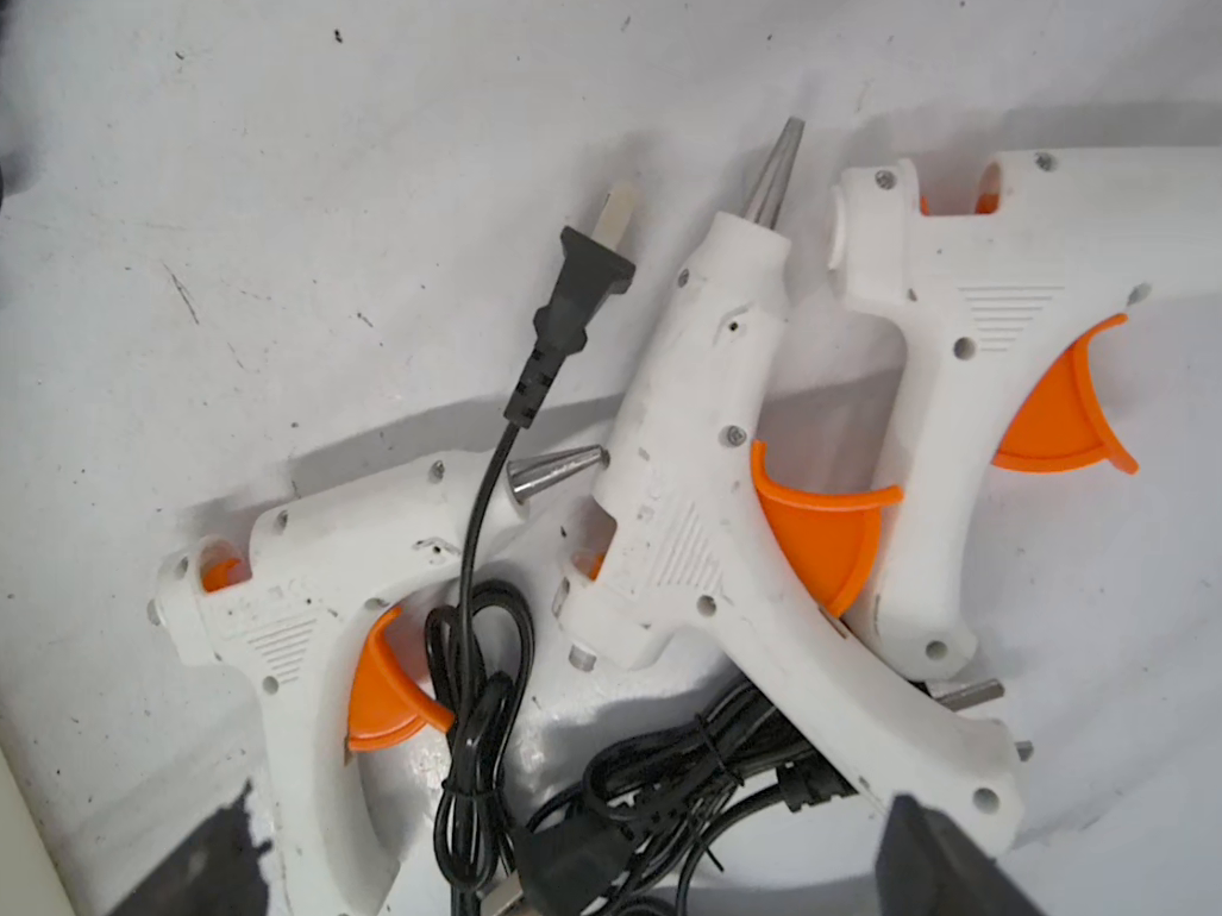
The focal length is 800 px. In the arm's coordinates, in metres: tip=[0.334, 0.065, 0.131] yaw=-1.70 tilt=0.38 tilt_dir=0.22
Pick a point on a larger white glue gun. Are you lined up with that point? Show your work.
Larger white glue gun: pixel (691, 569)
Going straight down, the gripper lands at: (639, 583)
Gap right in the image: about 0.013 m
Gap up in the image: about 0.005 m
Image right, in the arm's axes = (cos(yaw), sin(yaw)) = (cos(-1.70), sin(-1.70)) = (-0.129, -0.992)
Image up, in the arm's axes = (-sin(yaw), cos(yaw)) = (0.992, -0.129)
Move = gap right * image right + gap up * image up = 0.013 * (-0.129, -0.992) + 0.005 * (0.992, -0.129) = (0.003, -0.014) m
Target = tip + move = (0.334, 0.065) + (0.003, -0.014) = (0.337, 0.051) m
Length of the move = sqrt(0.003^2 + (-0.014)^2) = 0.014 m
Lined up (within 0.02 m)? 0.014 < 0.02, so yes
